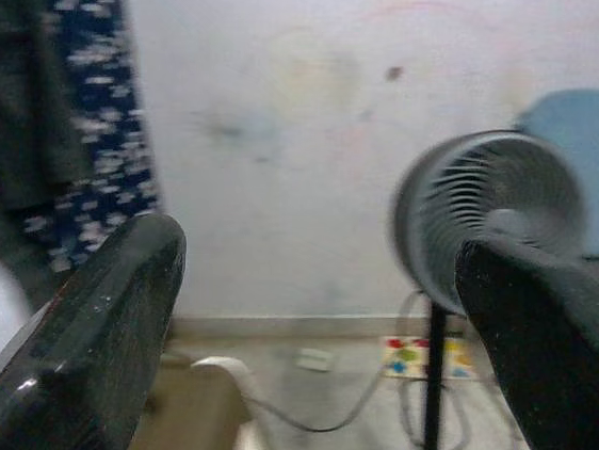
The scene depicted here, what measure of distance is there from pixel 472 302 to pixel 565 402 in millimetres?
33

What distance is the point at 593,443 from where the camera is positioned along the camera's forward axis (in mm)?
61

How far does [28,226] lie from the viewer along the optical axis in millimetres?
781

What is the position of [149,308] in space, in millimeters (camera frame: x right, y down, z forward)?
(-26, 15, 76)

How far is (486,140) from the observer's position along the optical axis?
1.792 feet

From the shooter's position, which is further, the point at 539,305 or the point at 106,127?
the point at 106,127

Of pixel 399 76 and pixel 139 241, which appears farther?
pixel 399 76

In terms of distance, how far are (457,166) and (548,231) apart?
161 millimetres

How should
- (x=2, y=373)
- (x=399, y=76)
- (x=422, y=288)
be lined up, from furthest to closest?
(x=399, y=76) → (x=422, y=288) → (x=2, y=373)

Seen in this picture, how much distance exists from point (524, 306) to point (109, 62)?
3.262 ft

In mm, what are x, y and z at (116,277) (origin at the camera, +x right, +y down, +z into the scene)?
(-28, 8, 67)

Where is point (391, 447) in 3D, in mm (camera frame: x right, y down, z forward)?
(212, 514, 1004)

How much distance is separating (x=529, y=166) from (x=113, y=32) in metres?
0.828

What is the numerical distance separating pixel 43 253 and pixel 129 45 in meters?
0.482

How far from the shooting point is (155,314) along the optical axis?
0.263 ft

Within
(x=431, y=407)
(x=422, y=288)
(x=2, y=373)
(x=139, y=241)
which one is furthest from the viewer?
(x=431, y=407)

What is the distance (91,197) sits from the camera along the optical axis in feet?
2.861

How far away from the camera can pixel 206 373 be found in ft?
0.888

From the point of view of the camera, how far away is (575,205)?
1.888 ft

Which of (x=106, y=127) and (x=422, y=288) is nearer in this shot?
(x=422, y=288)

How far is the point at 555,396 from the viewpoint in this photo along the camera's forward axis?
2.67 inches

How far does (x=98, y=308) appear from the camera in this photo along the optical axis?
0.061 metres

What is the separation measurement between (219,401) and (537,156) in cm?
50.8
